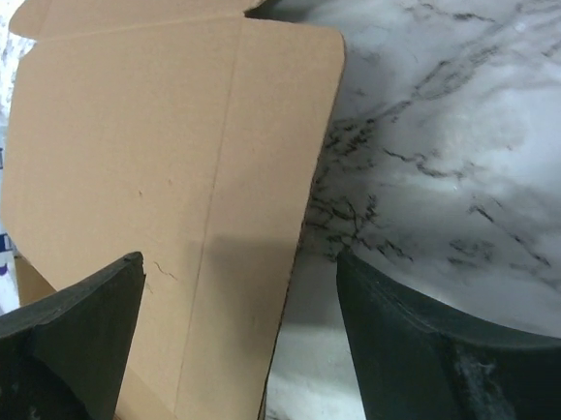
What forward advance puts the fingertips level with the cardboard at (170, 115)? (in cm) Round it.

7 cm.

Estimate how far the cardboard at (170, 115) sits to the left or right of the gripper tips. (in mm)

33 mm left.

